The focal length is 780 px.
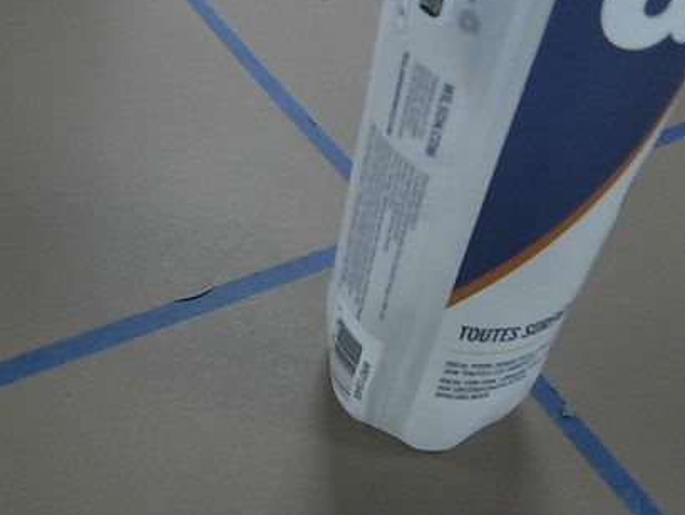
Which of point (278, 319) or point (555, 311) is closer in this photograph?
point (555, 311)

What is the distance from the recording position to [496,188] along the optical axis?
175 millimetres

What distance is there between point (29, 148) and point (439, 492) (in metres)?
0.232

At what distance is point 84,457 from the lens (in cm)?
25.1

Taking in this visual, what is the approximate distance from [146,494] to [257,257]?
0.108 metres

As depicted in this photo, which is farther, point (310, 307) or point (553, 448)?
point (310, 307)

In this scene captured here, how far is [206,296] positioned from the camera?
30.3 centimetres

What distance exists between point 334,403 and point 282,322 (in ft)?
0.130

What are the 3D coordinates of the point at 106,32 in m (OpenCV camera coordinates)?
(-0.128, -0.122, 0.418)

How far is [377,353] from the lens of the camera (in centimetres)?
23.4

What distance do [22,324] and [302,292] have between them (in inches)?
4.11

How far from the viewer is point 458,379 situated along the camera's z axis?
0.754 feet

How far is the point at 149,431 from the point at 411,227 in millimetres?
123

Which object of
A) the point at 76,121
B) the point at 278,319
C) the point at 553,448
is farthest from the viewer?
the point at 76,121

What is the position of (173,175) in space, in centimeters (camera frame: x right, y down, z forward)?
(-7.6, -3.7, 34.8)

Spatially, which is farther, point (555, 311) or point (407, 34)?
point (555, 311)

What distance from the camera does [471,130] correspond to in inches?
6.58

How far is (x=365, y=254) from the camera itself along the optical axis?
0.215 meters

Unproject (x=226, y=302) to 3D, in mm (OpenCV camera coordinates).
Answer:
(-45, 17, 302)

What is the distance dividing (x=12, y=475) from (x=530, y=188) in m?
0.181

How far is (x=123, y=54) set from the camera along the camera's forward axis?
40.5 centimetres

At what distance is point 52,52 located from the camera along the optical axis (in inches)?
15.69

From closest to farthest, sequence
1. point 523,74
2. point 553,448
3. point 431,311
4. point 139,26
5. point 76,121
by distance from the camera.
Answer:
1. point 523,74
2. point 431,311
3. point 553,448
4. point 76,121
5. point 139,26
